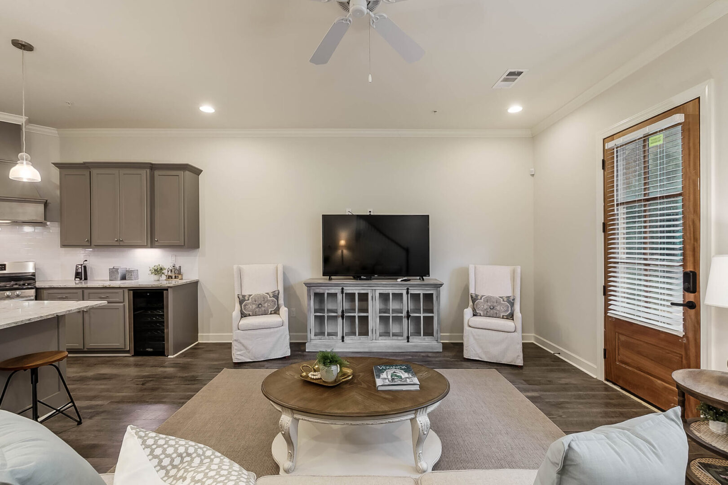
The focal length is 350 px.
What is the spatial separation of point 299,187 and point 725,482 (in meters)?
4.59

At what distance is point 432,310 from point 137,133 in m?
4.68

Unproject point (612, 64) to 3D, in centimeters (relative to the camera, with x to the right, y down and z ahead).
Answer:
(222, -159, 308)

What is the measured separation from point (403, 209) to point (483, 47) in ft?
7.81

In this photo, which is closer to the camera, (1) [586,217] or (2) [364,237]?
(1) [586,217]

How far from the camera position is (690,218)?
248 cm

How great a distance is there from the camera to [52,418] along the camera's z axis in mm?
2670

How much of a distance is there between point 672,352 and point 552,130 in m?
2.84

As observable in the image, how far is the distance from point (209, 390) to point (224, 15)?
121 inches

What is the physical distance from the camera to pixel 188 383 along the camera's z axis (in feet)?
11.1

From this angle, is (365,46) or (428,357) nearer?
(365,46)

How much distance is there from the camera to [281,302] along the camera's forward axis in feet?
14.3

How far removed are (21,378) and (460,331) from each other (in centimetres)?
448

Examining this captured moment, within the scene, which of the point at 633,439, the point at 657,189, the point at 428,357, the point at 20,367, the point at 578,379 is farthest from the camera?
the point at 428,357

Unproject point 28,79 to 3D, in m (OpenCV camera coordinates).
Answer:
(-3.22, -1.56, 3.31)

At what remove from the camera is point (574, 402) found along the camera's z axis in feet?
9.50

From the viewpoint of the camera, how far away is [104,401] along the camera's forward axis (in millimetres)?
2979

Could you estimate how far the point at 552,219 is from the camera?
4344mm

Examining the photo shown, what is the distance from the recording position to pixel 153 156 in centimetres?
482

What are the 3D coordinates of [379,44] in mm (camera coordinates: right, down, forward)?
(120, -1577, 2746)

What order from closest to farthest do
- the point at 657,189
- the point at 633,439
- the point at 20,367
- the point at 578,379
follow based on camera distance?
the point at 633,439, the point at 20,367, the point at 657,189, the point at 578,379

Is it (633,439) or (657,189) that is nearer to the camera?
(633,439)

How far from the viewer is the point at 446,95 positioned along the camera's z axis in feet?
12.2
